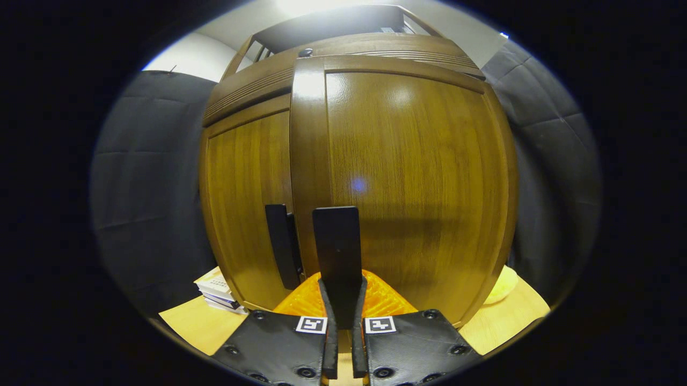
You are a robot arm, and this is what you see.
the books near column 217, row 292 further from lens than the surface at column 396, row 127
Yes
The surface at column 279, row 142 is how far from the camera in cm? No need to be exact.
22 cm
What's the distance between the surface at column 356, row 231 and the books near column 217, row 292 in cm? No need to be exact.
56 cm
Find the depth of the surface at column 352, row 143. Use cm. No need to be exact.
16 cm
Order the surface at column 437, row 92 and the surface at column 248, row 294 by distance to the camera: which is closest?
The surface at column 437, row 92
